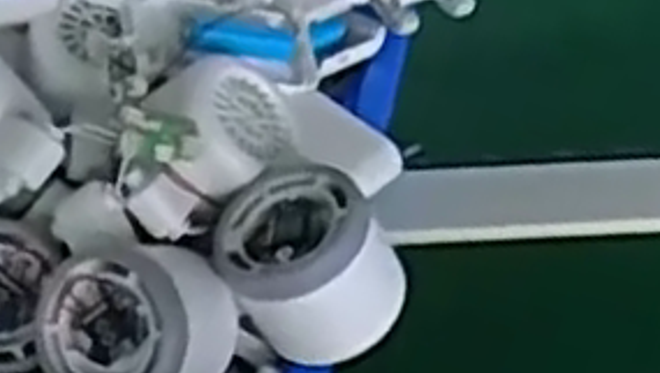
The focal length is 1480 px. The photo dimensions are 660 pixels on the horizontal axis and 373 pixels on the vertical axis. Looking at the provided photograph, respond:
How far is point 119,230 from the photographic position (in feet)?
1.754

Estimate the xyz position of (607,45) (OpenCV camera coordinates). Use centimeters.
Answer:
(17.1, -8.7, 92.4)

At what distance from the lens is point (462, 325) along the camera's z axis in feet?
2.862

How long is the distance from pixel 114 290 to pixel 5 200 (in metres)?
0.068

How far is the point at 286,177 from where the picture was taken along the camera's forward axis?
548 millimetres

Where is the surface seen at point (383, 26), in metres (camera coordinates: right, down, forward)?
(0.024, -0.071, 0.661)

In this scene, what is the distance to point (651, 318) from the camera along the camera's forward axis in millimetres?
820

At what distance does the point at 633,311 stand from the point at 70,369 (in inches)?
15.94

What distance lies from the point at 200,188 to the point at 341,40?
141mm

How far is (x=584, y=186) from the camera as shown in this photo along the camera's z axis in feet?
2.363

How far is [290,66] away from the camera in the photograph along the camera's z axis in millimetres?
616

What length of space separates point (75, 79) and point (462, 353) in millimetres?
368

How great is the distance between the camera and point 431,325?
0.877m

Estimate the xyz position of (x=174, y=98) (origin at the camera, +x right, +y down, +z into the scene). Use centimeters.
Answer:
(-5.9, -3.4, 56.0)

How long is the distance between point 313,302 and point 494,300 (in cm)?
32.4

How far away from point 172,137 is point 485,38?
408mm

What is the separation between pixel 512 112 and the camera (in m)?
0.910

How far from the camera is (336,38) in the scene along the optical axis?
65.8 cm
